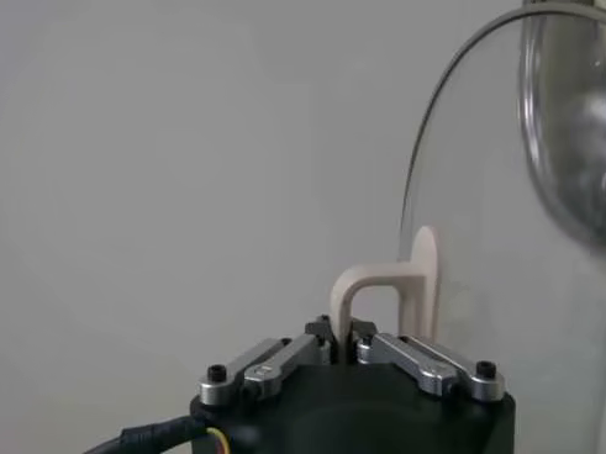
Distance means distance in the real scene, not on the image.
[INFO] point [49, 211] to point [216, 273] straight line: 28 centimetres
[INFO] estimated depth of point [49, 211]: 64 centimetres
[INFO] point [421, 58] distance from viewpoint: 53 centimetres
[INFO] distance from camera to point [161, 28]: 57 centimetres
[INFO] Euclidean distance point [67, 100] to point [300, 267]: 42 centimetres
[INFO] true distance point [161, 28] to point [421, 58]: 36 centimetres
[INFO] point [300, 267] distance from viewpoint: 60 centimetres
